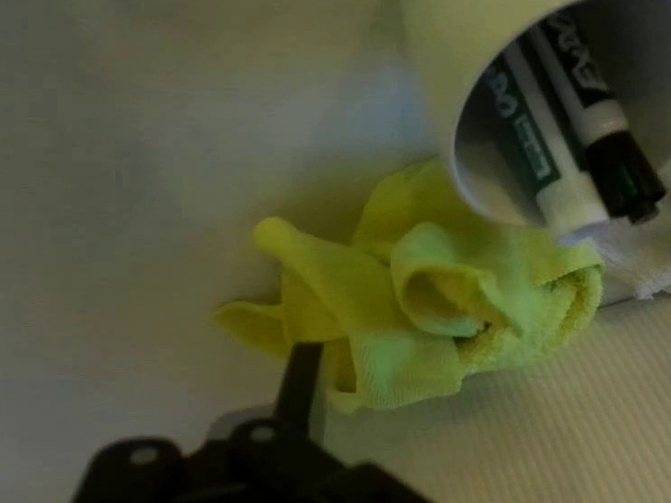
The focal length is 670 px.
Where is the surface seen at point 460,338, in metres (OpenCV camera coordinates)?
(0.059, 0.041, 0.308)

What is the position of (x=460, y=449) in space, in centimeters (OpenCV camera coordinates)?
(7.6, 12.1, 39.6)

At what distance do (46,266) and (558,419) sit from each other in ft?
0.977

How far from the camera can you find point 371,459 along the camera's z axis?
406 mm

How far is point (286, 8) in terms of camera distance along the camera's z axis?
10.46 inches

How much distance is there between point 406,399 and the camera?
0.316 m

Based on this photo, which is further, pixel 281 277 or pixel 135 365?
pixel 135 365

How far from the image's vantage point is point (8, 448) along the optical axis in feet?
1.474

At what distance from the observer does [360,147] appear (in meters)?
0.316

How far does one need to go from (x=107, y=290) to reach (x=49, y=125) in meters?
0.102

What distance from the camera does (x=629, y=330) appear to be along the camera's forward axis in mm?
421

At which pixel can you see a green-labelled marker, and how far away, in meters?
[532,129], 0.215 meters

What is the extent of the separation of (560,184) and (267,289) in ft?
0.671

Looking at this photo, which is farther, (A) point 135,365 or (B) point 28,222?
(A) point 135,365

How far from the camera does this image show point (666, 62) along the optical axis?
0.648 ft

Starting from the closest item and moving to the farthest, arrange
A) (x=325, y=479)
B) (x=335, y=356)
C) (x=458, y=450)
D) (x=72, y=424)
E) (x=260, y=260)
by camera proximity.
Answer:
(x=325, y=479) → (x=335, y=356) → (x=260, y=260) → (x=458, y=450) → (x=72, y=424)

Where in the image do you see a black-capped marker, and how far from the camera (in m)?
(581, 79), 0.209 m

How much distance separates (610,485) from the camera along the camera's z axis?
14.01 inches

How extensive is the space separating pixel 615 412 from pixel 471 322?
0.154 meters
